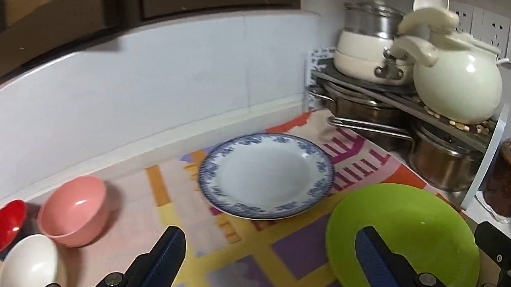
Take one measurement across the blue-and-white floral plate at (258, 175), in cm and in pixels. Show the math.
Actual span ≈ 21.2 cm
Opposite edges: (198, 176), (333, 176)
Apparent span = 333 - 198 = 135 px
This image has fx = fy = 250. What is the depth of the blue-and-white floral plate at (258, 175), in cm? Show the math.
Distance = focal length * actual span / apparent span = 250 * 21.2 / 135 = 39.3 cm
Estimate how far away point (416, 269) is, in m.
0.242
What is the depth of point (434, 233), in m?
0.281
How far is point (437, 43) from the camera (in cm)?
25.5
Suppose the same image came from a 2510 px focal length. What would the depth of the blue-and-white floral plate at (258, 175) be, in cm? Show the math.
Distance = focal length * actual span / apparent span = 2510 * 21.2 / 135 = 394.2 cm
